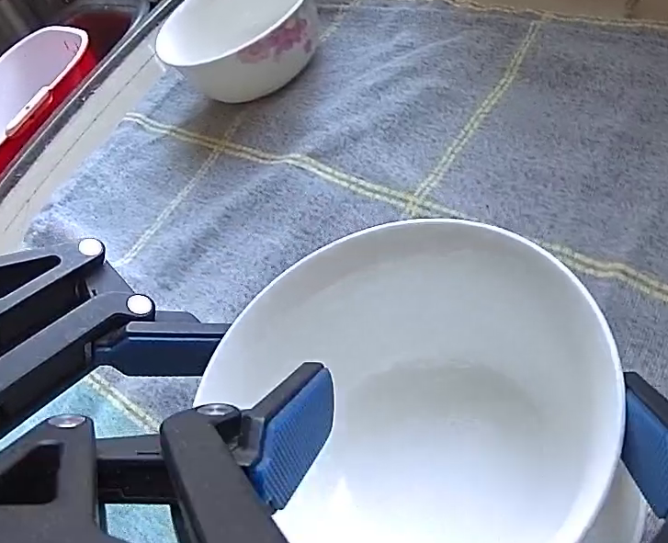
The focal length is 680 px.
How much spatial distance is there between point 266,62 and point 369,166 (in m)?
0.096

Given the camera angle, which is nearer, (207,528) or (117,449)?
(207,528)

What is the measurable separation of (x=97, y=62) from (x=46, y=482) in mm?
588

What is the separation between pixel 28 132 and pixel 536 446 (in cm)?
53.3

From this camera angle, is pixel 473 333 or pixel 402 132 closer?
pixel 473 333

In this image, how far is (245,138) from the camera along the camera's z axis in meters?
0.401

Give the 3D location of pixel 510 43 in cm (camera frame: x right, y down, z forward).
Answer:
(9.5, -12.6, 35.3)

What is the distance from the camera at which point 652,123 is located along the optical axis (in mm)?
288

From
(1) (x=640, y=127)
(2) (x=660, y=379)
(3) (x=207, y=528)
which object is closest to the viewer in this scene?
(3) (x=207, y=528)

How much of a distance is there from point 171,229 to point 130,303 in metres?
0.199

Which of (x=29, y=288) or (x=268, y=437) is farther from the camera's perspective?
(x=29, y=288)

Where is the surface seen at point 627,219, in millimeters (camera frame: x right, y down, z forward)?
(122, -21, 268)

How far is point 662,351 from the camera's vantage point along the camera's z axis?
23.1 centimetres

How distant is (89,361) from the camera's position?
0.181 metres

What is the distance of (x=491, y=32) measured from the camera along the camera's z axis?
36.3 cm

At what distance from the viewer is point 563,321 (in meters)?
0.136

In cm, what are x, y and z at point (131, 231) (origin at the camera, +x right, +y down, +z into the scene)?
(-12.3, -2.2, 40.0)

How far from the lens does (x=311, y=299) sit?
166mm

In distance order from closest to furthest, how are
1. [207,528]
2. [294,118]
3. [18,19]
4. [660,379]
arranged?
[207,528], [660,379], [294,118], [18,19]

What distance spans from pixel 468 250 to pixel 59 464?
102 mm

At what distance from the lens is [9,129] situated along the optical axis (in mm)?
533

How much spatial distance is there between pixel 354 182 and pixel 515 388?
0.210m

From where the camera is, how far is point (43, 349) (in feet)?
0.559
